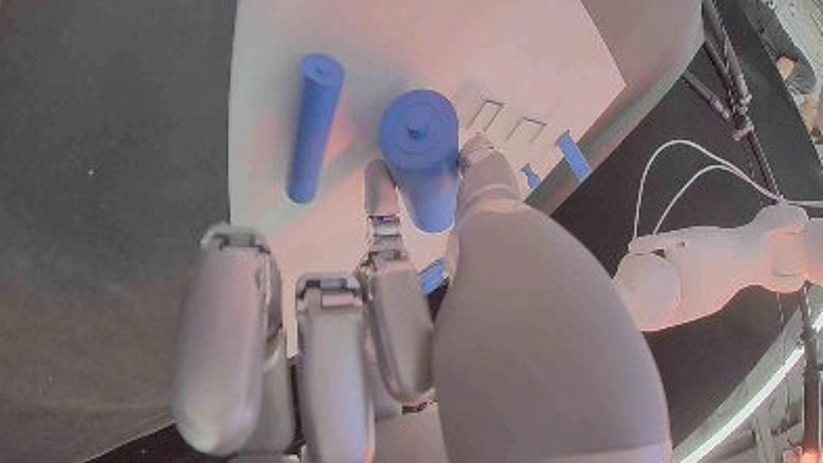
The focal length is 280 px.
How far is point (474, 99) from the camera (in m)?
0.151
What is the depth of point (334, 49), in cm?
8.4
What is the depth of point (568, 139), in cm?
26.5
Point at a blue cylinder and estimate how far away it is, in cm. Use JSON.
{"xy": [321, 76], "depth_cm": 7.6}
